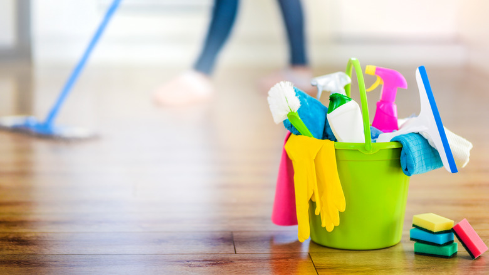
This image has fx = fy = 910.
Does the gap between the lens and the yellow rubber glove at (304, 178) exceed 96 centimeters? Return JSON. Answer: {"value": true}
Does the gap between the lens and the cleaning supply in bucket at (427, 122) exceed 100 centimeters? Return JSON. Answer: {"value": true}
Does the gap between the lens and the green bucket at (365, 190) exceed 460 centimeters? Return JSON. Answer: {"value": false}
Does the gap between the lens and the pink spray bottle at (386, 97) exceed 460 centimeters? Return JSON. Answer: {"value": false}
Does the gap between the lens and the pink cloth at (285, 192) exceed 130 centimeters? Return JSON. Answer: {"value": true}
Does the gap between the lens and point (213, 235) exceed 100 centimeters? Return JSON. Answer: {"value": true}
